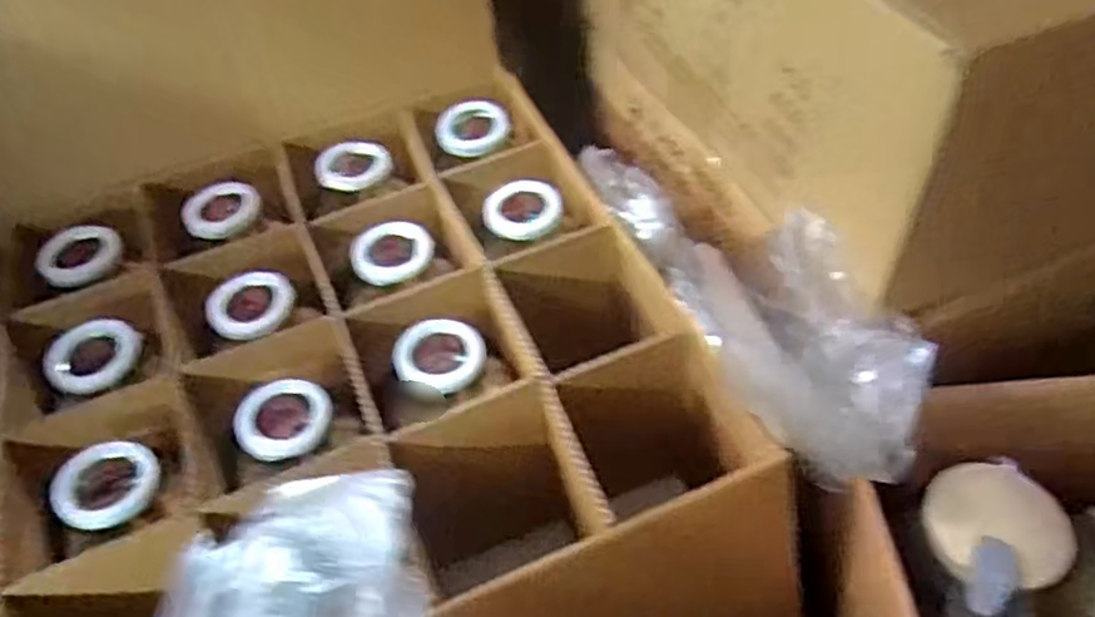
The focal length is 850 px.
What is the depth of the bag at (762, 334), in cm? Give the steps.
Endpoints: (597, 146), (896, 482)
True size ≈ 31.5 cm
Size in the image = √((896 − 597)² + (482 − 146)²) = 450 px
Distance = focal length × true size / size in the image = 850 × 31.5 / 450 = 59.5 cm
